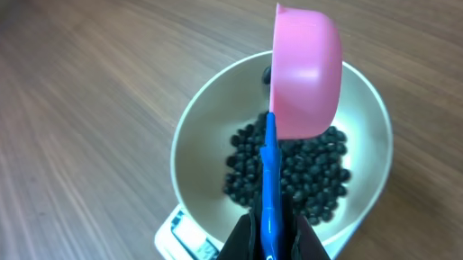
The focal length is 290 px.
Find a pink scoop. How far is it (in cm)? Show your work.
Pixel: (307, 49)
Edge pixels: (271, 71), (340, 75)
Size in pixels = √((340 − 271)² + (75 − 71)²) = 69 px
Physical size ≈ 3.4 cm
Depth = focal length × physical size / size in pixels = 290 × 3.4 / 69 = 14.3 cm
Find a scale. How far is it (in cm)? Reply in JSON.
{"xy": [189, 252], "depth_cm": 28.3}
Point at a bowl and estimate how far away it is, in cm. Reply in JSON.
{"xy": [225, 106], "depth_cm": 27.8}
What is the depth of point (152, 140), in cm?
37.7
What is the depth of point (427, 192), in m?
0.27
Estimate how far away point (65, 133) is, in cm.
42.4
